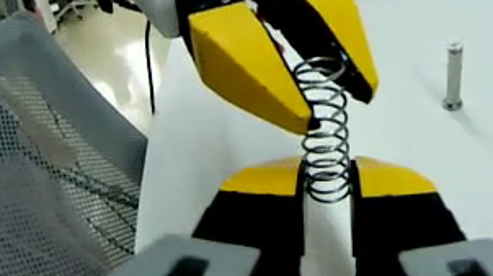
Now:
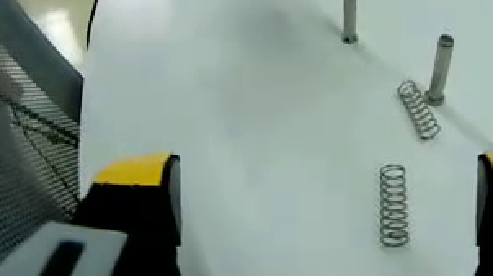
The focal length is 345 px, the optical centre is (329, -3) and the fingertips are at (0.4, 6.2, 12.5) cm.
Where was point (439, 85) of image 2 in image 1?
out of view
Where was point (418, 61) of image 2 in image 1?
out of view
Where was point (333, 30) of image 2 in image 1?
[434, 93]
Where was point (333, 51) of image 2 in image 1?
[435, 119]
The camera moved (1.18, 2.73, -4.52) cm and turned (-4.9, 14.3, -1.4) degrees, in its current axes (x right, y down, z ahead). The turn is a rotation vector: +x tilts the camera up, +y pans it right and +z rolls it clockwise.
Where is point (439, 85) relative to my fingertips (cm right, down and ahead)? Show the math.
Match in image 1: out of view, so can't triangulate
Estimated depth ≈ 24.5 cm
Right of the camera ≈ 8.3 cm
Down from the camera ≈ 6.7 cm
Offset = (right, down, depth) - fingertips = (8.3, 6.7, 24.5) - (0.4, 6.2, 12.5) = (7.9, 0.5, 12.0) cm
Between the fingers? no
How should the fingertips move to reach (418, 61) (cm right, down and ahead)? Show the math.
Match in image 1: out of view, so can't triangulate
Estimated depth ≈ 30.3 cm
Right of the camera ≈ 8.1 cm
Down from the camera ≈ 5.8 cm
Offset = (right, down, depth) - fingertips = (8.1, 5.8, 30.3) - (0.4, 6.2, 12.5) = (7.7, -0.4, 17.8) cm
Between the fingers? no
